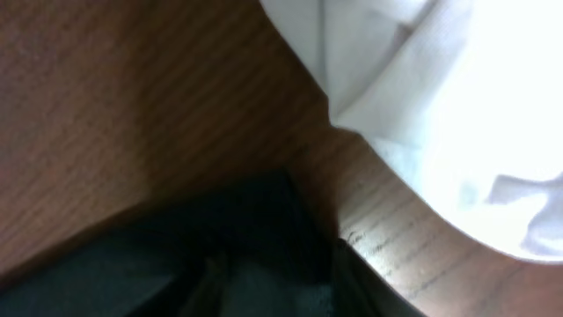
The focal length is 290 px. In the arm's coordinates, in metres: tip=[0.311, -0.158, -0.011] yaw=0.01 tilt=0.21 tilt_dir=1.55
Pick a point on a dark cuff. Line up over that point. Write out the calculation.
Dark cuff: at (255, 211)
Going straight down, the gripper lands at: (278, 258)
Gap right in the image ≈ -0.008 m
Gap up in the image ≈ 0.016 m
Image right, in the arm's axes = (cos(yaw), sin(yaw)) = (cos(0.01), sin(0.01)) = (1.000, 0.010)
Image up, in the arm's axes = (-sin(yaw), cos(yaw)) = (-0.010, 1.000)
Move = gap right * image right + gap up * image up = -0.008 * (1.000, 0.010) + 0.016 * (-0.010, 1.000) = (-0.008, 0.016) m
New position = tip + move = (0.311, -0.158) + (-0.008, 0.016) = (0.303, -0.142) m
Length of the move = sqrt((-0.008)^2 + 0.016^2) = 0.018 m
Already lined up (within 0.02 m)? 0.018 < 0.02, so yes
